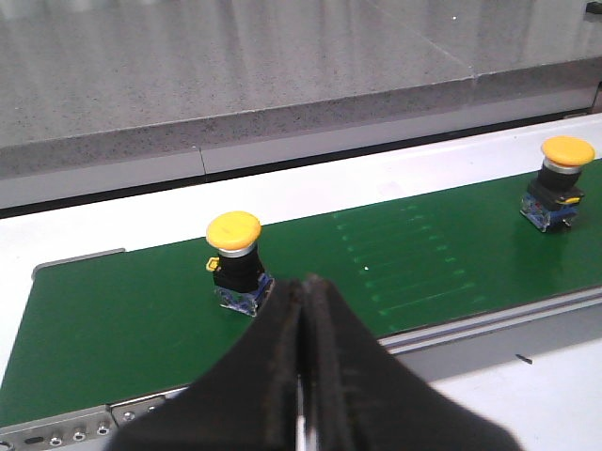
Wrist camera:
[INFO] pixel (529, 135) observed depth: 67.4cm
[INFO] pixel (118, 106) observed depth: 59.8cm
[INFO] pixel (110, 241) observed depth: 53.4cm
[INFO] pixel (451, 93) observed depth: 62.0cm
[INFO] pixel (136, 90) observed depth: 63.8cm
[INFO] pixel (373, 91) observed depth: 59.5cm
